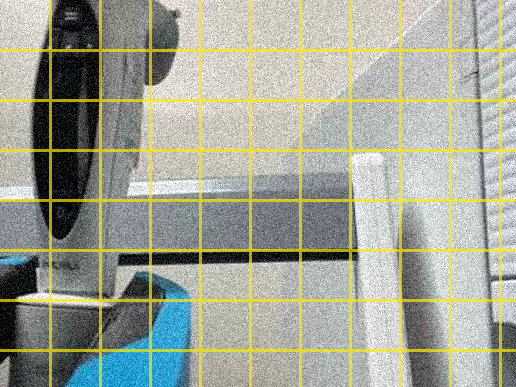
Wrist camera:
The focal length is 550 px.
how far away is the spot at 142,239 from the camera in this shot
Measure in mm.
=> around 313 mm
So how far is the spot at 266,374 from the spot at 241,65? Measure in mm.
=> around 572 mm
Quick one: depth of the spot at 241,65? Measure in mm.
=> around 1072 mm
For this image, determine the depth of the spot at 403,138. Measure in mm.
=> around 356 mm
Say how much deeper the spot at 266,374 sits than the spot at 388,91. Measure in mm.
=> around 520 mm
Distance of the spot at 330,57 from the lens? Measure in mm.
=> around 1062 mm
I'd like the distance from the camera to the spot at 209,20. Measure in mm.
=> around 1094 mm
